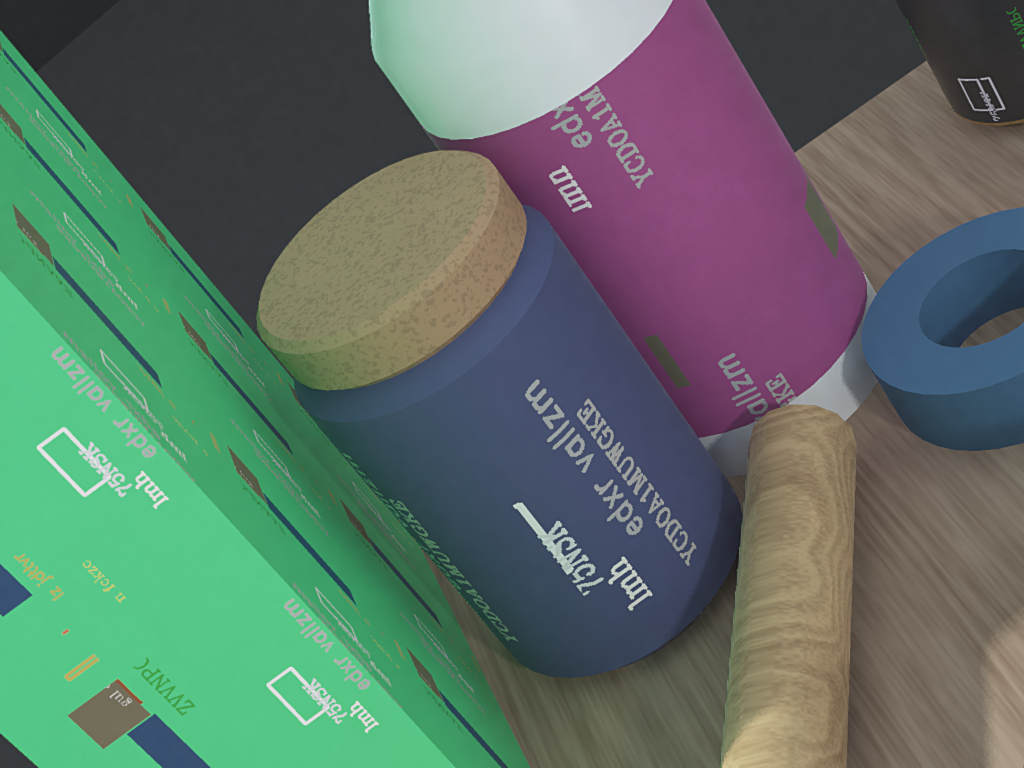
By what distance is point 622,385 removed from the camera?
1.380 ft

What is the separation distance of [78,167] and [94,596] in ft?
0.447

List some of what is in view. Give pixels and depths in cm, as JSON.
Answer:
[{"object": "jar", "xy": [502, 414], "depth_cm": 40.1}]

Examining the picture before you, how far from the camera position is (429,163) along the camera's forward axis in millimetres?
424

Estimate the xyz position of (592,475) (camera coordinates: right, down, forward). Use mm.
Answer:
(17, 20, 416)

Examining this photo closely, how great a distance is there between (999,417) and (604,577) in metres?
0.095

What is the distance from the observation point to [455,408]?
397mm

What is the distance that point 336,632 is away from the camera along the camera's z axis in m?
0.341

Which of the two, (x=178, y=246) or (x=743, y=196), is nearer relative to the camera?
(x=743, y=196)

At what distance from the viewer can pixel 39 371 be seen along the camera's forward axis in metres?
0.299

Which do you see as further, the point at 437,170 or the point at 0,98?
the point at 437,170

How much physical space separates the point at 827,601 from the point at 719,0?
169.6cm

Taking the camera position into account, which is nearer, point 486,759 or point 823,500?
point 486,759

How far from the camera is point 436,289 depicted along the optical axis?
38.7cm

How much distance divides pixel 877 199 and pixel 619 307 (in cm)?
11.7

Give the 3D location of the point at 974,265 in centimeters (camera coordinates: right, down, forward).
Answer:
(11.0, -2.8, 46.0)

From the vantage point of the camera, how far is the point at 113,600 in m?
0.321

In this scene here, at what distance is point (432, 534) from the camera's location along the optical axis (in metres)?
0.426
